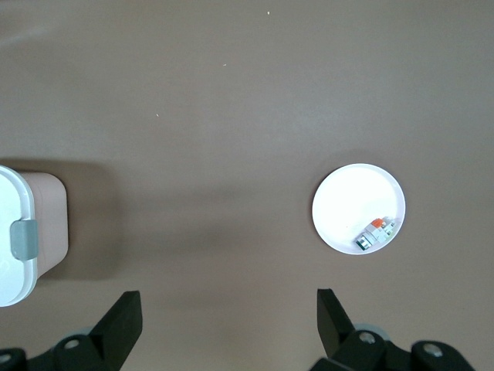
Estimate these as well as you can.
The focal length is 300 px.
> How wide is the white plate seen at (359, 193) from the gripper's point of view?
around 18.6cm
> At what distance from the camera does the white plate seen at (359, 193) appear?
around 60.3cm
